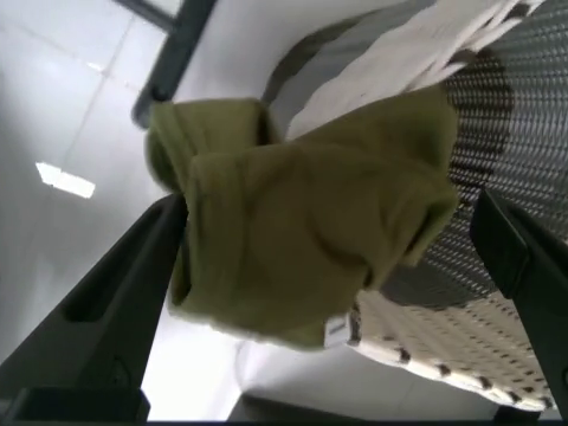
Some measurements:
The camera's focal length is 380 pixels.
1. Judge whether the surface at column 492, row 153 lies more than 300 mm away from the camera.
Yes.
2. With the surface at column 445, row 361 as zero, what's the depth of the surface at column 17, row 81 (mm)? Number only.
249
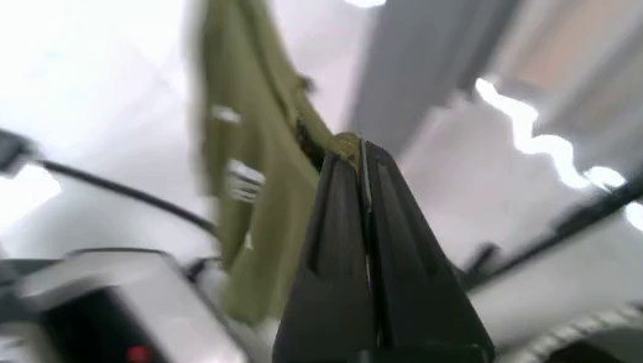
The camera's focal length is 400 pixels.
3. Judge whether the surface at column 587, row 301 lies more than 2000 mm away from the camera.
No.
